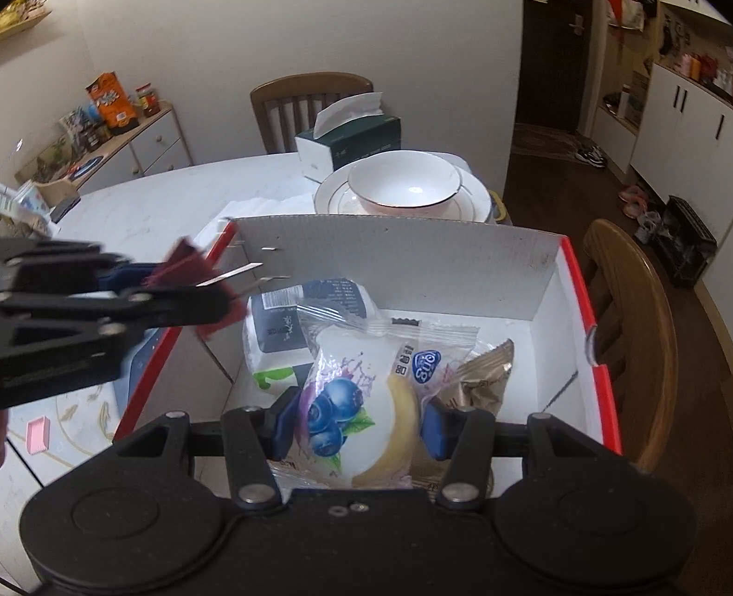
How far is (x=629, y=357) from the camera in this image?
0.306 m

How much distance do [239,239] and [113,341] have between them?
0.208 metres

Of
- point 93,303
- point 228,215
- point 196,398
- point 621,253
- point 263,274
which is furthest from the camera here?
point 228,215

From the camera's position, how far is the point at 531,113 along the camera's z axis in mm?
2321

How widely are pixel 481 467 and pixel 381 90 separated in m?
1.227

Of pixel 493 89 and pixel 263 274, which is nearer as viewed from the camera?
pixel 263 274

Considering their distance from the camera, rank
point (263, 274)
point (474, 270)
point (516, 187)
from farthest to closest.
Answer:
1. point (516, 187)
2. point (263, 274)
3. point (474, 270)

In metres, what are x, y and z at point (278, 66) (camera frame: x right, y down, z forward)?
(-0.297, -0.803, 0.973)

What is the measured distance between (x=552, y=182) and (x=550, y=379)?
6.817 ft

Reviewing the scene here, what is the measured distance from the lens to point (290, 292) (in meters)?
0.267

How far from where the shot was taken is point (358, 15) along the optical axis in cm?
82.9

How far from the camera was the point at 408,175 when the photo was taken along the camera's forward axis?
0.365 m

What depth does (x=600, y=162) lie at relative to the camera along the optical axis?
1.982 m

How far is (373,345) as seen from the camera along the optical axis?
4.95 inches

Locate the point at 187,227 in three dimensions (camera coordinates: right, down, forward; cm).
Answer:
(-27.3, -11.0, 47.2)

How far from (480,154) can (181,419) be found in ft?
4.396

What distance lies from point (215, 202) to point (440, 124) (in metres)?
0.920

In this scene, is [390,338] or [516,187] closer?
[390,338]

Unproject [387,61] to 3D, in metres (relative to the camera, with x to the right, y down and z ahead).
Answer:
(0.073, -0.783, 0.953)

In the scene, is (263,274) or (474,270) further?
(263,274)

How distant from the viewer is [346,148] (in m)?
0.455

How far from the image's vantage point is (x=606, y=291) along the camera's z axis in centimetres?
39.2

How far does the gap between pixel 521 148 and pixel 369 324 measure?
2541 mm
